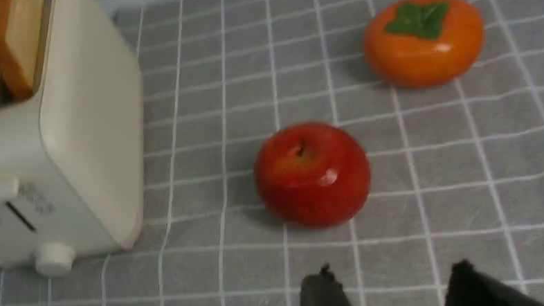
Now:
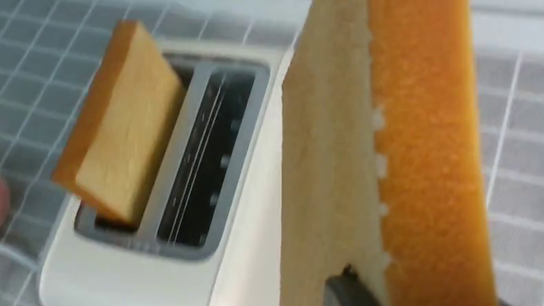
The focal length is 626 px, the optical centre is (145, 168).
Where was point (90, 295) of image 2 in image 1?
out of view
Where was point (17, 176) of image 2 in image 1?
out of view
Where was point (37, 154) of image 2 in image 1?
out of view
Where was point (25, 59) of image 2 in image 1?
out of view
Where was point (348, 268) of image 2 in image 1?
on the gripper
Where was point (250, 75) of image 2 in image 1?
out of view
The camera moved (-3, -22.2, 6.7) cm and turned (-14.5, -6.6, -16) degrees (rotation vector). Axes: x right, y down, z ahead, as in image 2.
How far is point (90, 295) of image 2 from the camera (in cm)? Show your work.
Same point in image 1: out of view, so can't triangulate
Estimated depth ≈ 36.1 cm
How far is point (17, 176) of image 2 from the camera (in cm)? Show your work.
Same point in image 1: out of view, so can't triangulate
Estimated depth ≈ 62.3 cm
